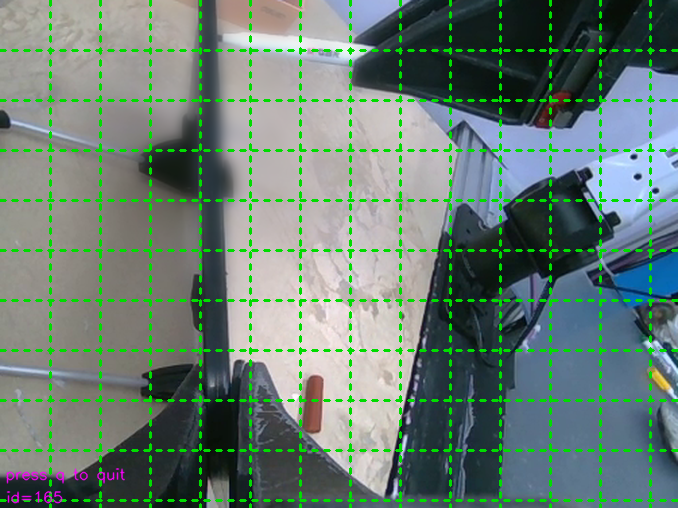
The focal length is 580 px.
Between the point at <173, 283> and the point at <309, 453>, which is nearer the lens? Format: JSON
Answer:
{"answer": "point at <309, 453>"}
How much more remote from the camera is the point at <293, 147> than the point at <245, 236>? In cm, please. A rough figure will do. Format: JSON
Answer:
{"answer_cm": 10}
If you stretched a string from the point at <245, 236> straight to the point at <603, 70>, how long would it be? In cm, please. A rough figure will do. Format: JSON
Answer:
{"answer_cm": 26}
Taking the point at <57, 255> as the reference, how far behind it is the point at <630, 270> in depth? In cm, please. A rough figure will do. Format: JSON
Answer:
{"answer_cm": 60}
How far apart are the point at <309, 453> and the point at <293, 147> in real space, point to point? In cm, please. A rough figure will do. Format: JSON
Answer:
{"answer_cm": 47}
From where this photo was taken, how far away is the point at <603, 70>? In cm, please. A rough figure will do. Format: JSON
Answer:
{"answer_cm": 25}
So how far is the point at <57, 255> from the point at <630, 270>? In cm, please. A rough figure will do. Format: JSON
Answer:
{"answer_cm": 84}
